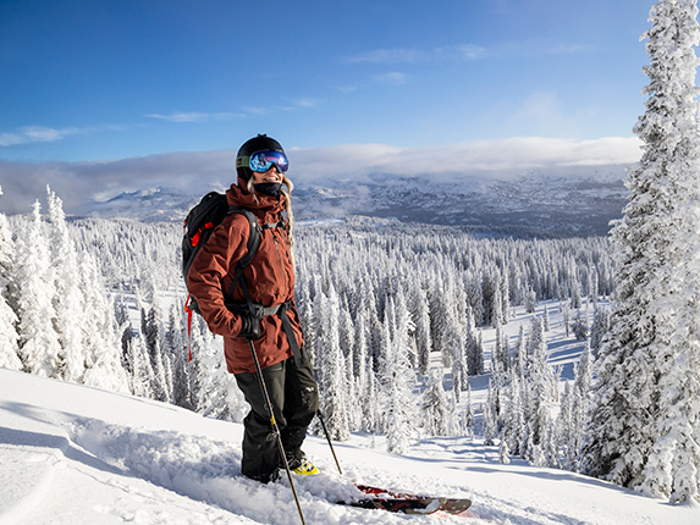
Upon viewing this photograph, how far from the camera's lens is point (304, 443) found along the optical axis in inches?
269

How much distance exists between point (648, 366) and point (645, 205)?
478cm

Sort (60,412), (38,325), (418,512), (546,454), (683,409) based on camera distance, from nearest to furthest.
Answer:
(418,512)
(60,412)
(683,409)
(38,325)
(546,454)

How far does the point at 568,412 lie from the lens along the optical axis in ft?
169

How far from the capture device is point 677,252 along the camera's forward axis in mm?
11704

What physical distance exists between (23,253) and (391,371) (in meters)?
23.7

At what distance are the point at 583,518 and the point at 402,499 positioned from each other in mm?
3239

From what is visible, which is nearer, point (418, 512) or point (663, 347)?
point (418, 512)

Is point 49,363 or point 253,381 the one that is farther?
point 49,363

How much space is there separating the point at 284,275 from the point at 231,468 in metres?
2.38

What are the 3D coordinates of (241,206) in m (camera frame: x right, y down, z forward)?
(-1.13, -0.58, 4.15)

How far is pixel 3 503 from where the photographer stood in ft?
8.70

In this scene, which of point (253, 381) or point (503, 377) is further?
point (503, 377)

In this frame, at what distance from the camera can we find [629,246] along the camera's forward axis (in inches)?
496

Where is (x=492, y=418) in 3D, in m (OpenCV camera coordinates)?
(21.40, 23.39, 60.34)

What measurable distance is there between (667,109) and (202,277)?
14343mm

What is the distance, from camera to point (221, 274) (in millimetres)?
3793

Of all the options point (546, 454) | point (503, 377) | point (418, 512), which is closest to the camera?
point (418, 512)

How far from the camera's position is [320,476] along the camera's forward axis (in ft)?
15.4

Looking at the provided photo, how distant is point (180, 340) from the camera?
5610cm

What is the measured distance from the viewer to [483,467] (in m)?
11.9

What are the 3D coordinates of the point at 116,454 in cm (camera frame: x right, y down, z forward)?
(-281, 231, 478)

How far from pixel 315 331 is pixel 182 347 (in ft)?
60.3
